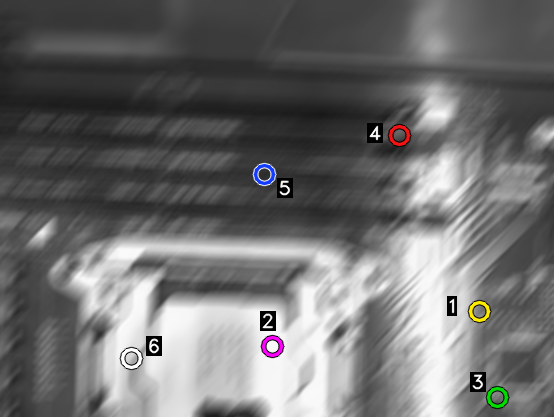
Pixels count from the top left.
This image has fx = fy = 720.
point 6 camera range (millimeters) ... 212
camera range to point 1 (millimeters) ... 233
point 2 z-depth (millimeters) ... 217
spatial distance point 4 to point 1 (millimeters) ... 60
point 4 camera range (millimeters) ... 224
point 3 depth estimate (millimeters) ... 235
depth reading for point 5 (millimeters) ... 222
